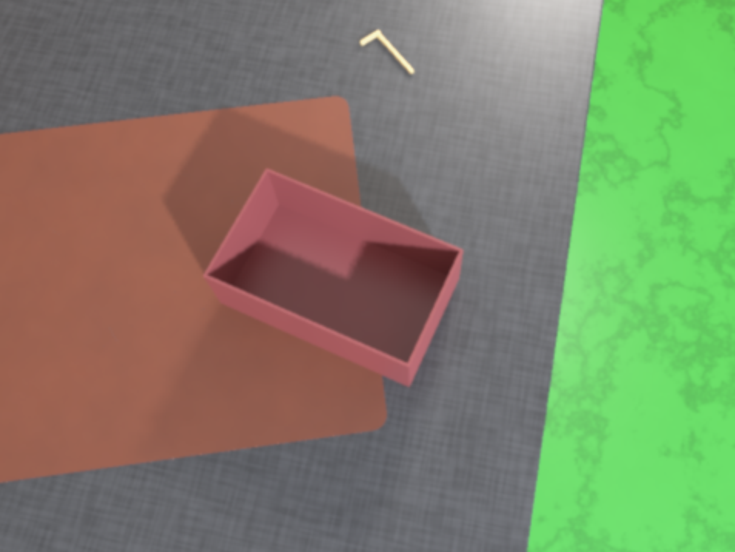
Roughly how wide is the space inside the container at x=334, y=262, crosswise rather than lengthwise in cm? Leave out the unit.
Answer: 8
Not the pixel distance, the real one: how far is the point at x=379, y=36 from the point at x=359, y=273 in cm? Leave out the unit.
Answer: 20
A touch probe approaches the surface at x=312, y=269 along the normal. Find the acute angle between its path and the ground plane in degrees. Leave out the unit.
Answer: 90
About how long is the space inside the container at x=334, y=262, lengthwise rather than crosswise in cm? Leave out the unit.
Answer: 14
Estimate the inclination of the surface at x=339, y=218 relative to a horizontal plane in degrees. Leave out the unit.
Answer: 90
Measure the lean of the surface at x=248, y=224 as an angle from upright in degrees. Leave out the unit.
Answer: 0
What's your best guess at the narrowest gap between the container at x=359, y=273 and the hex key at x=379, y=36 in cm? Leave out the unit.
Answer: 14
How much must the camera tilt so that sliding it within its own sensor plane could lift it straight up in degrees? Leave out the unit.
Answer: 69
